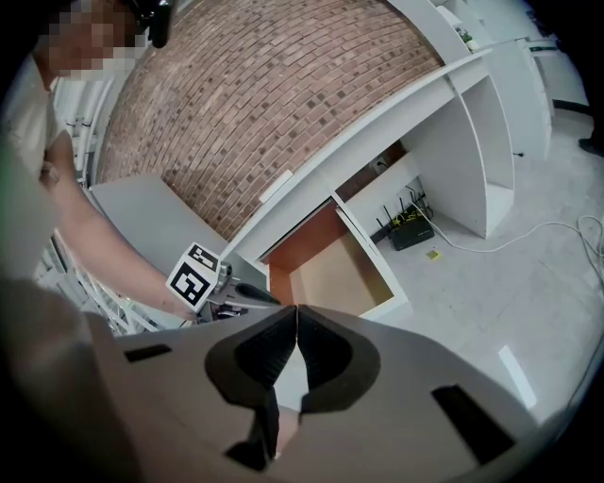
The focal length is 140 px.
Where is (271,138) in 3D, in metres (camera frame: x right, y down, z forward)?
(-0.166, -0.568, 0.718)

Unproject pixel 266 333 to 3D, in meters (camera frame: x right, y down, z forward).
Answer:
(-0.018, 0.053, 0.069)

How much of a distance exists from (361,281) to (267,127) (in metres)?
0.88

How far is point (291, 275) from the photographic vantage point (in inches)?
20.20

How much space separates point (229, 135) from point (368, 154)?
2.693 feet

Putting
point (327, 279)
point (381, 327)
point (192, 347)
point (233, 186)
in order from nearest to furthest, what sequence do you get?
1. point (192, 347)
2. point (381, 327)
3. point (327, 279)
4. point (233, 186)

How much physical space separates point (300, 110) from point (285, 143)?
211mm

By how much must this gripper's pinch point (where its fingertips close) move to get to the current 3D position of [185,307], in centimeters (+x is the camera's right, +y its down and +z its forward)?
(-18.7, 6.6, 8.2)

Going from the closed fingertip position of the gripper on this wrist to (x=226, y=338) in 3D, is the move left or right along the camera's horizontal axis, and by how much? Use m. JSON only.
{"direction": "left", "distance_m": 0.026}

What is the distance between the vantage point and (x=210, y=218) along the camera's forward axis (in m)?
0.94

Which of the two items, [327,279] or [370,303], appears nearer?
[370,303]

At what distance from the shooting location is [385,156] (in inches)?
28.56

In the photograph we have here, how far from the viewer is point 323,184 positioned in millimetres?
319

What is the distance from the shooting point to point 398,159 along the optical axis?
0.63 meters

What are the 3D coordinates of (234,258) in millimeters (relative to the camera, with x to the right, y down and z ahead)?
(-446, 150, 914)

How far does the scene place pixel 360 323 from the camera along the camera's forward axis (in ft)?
0.23

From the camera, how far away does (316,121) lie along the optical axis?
0.67 m

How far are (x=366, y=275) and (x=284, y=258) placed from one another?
10.17 inches

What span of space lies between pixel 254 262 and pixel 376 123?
500mm

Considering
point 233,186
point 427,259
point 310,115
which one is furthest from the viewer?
point 233,186

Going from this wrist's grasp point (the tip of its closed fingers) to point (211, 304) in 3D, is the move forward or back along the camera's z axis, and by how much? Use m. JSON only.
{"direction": "forward", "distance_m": 0.077}

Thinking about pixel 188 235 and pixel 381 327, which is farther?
pixel 188 235

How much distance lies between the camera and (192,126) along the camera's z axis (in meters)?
0.65

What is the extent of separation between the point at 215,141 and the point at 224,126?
0.348 feet

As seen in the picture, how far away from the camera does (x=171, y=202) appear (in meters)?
0.72

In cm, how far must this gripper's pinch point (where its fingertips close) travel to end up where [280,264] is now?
38.4

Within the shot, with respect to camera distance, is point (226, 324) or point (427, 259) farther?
point (427, 259)
